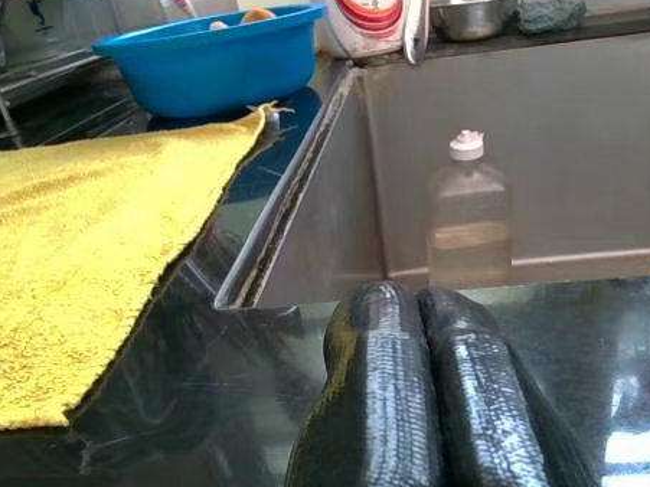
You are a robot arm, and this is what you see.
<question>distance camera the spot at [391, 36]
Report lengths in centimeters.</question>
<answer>50.5</answer>
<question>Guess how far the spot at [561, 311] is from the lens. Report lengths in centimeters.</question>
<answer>14.7</answer>
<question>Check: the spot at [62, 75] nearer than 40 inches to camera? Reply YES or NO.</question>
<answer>YES</answer>
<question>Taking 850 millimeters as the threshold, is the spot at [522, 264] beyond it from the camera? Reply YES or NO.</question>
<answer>NO</answer>
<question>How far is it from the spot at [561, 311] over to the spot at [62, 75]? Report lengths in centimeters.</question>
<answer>49.3</answer>
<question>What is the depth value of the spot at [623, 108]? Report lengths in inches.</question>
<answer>19.6</answer>
